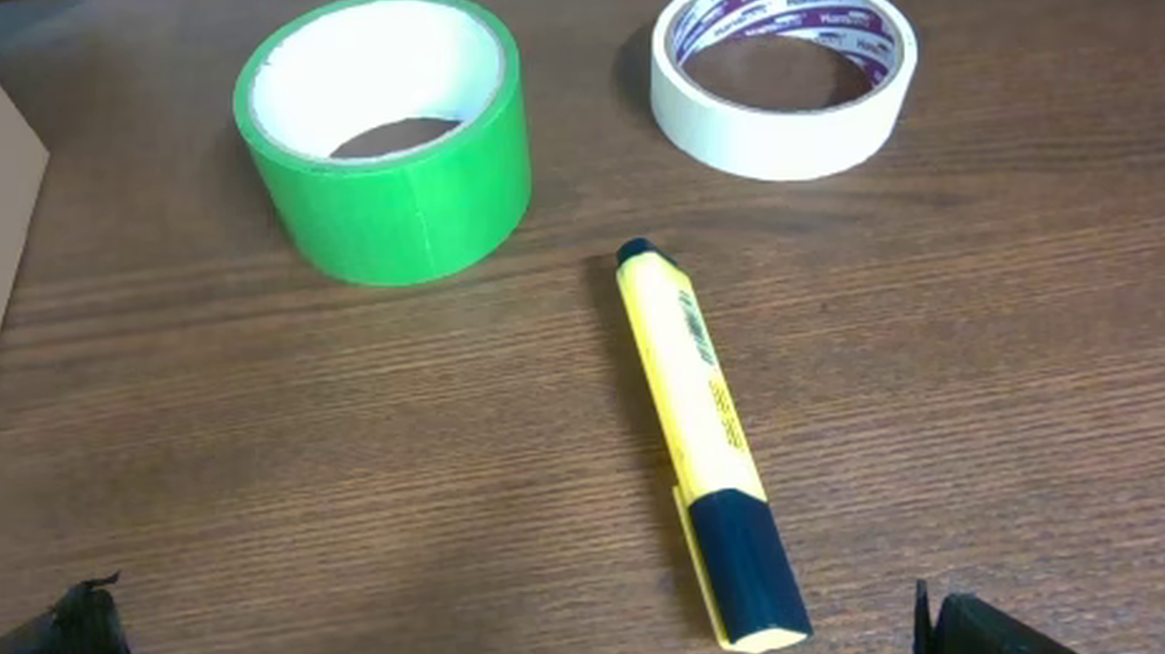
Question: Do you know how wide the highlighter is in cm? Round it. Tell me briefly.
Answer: Around 2 cm, I'd say.

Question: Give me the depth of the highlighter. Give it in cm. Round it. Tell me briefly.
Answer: 19 cm or so.

